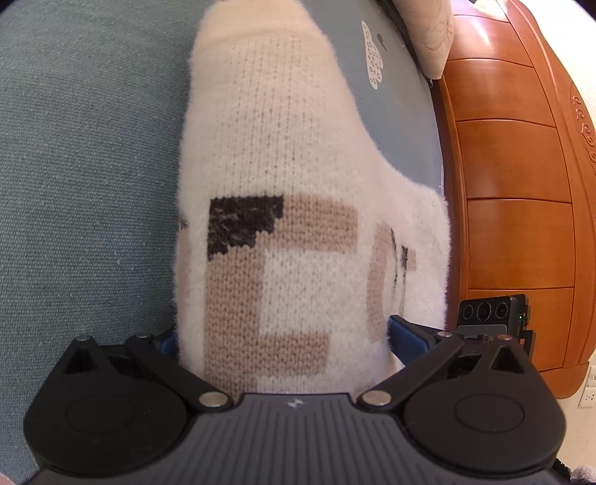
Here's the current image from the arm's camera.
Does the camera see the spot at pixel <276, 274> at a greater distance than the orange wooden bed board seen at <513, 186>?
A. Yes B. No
B
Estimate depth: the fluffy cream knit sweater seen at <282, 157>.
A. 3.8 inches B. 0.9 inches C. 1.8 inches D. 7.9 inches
A
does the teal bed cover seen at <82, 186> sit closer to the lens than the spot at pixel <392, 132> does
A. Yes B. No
A
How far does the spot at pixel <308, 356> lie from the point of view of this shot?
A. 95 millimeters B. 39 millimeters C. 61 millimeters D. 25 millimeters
A
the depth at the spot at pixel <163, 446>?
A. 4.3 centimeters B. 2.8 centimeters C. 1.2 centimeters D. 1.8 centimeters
A
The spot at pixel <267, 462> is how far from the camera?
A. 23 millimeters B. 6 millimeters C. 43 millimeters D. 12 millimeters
C
